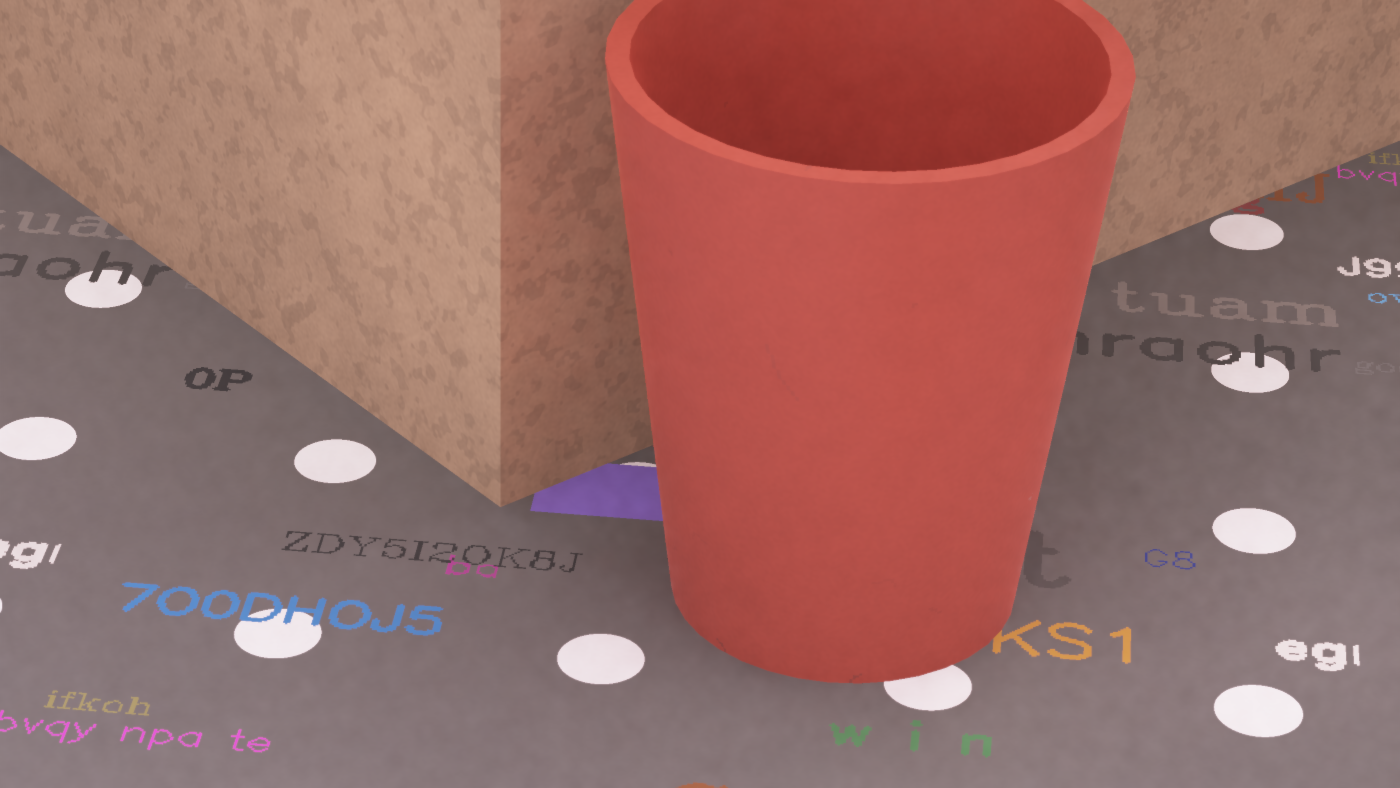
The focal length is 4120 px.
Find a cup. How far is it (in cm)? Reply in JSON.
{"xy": [858, 305], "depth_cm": 49.4}
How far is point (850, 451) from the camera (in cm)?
50.8
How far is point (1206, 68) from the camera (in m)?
0.625
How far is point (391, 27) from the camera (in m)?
0.549
